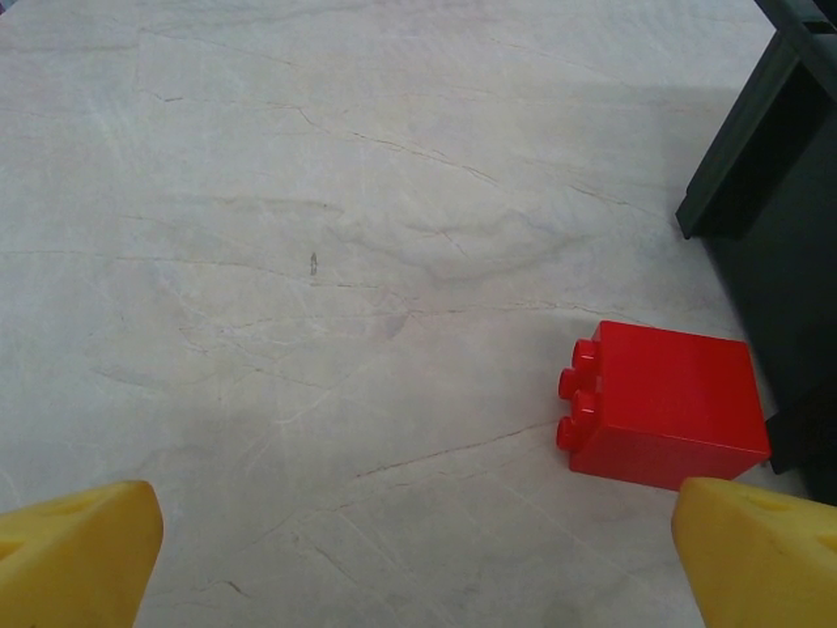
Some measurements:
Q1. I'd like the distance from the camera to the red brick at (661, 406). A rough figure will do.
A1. I'd say 12 centimeters.

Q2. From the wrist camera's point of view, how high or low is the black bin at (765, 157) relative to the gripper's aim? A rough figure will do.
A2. You need 5 centimeters up.

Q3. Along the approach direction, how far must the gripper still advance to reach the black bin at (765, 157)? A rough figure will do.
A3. Roughly 10 centimeters ahead of the tips.

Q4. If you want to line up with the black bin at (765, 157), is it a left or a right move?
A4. Should be right.

